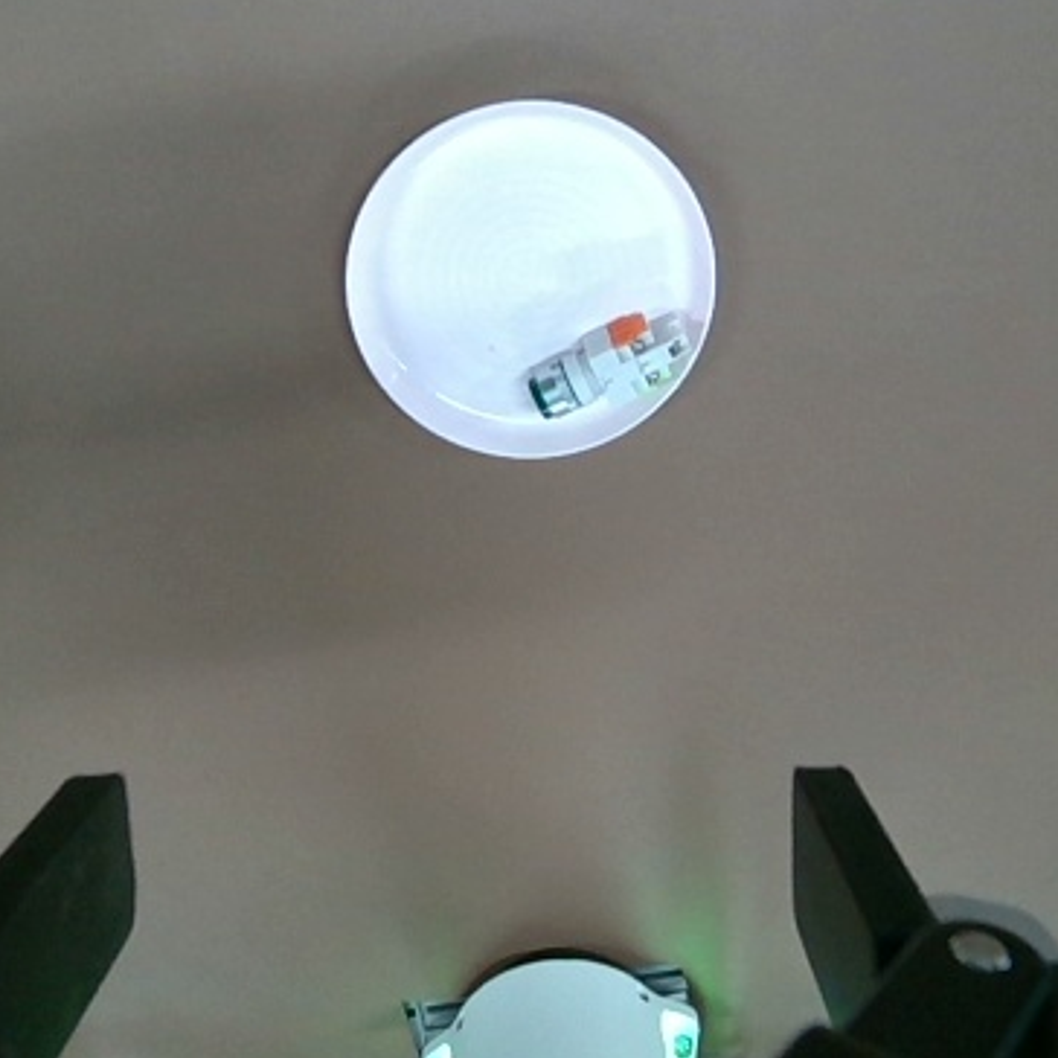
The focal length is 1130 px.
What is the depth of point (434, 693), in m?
0.661
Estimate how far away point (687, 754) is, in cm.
68.4
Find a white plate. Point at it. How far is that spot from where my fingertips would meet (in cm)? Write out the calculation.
Where the fingertips would meet: pixel (461, 792), depth ≈ 16.4 cm
White plate: pixel (524, 225), depth ≈ 56.2 cm
Forward = object depth − fingertip depth = 56.2 − 16.4 = 39.8 cm
Right of the fingertips ≈ 0.5 cm
Down from the fingertips ≈ -13.8 cm
Straight-line distance = √(forward² + right² + down²) = √(39.8² + 0.5² + (-13.8)²) = 42.1 cm
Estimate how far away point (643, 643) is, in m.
0.655
